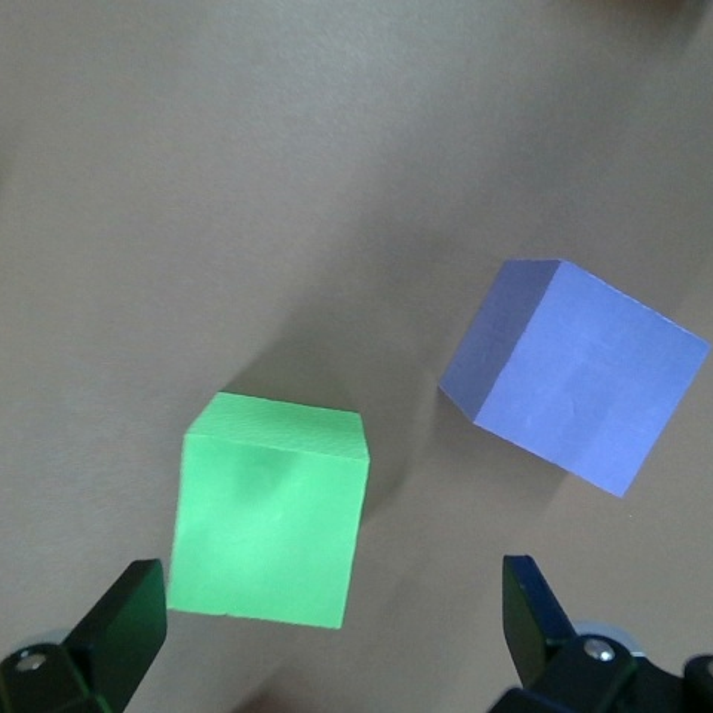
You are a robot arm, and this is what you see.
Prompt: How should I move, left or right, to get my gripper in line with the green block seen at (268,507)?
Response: left

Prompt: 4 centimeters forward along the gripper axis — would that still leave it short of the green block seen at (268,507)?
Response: no

